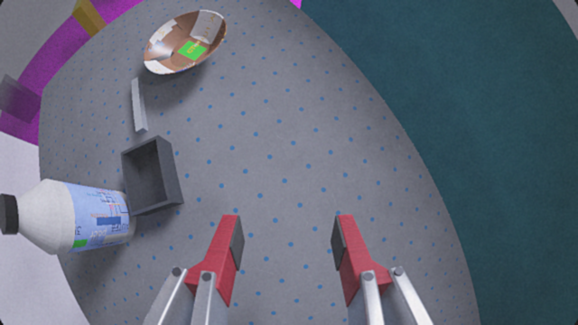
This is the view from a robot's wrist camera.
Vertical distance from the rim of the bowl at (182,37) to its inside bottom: 0.028 m
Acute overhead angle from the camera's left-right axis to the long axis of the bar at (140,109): 66°
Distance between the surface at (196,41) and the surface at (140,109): 0.122 m
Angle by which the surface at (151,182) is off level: 0°
